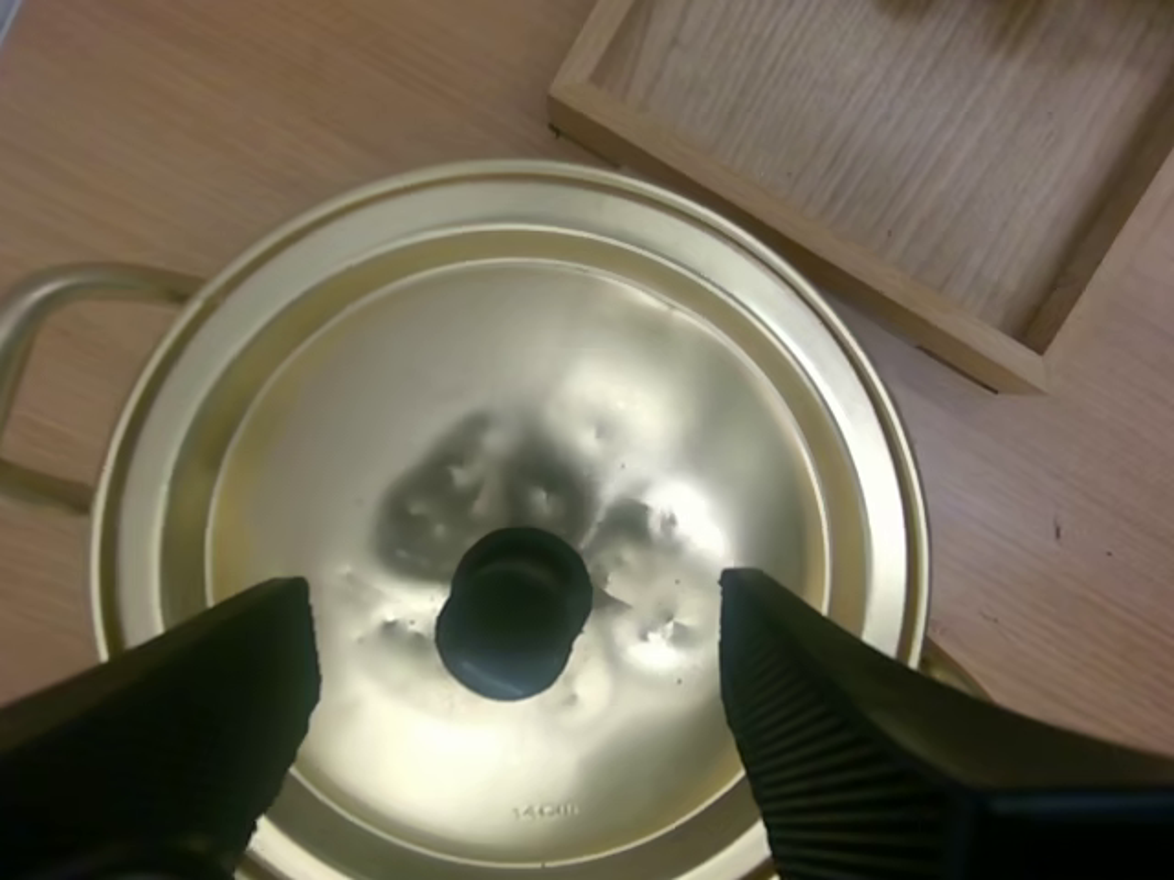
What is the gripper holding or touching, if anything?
The gripper doesn't appear to be holding anything.
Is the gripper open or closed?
It is open.
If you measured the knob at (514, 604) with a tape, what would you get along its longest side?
Around 0.034 metres
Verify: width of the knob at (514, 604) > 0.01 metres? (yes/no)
Yes
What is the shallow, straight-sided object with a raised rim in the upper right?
A wooden tray
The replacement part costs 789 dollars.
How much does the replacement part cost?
The replacement part costs 789 dollars.
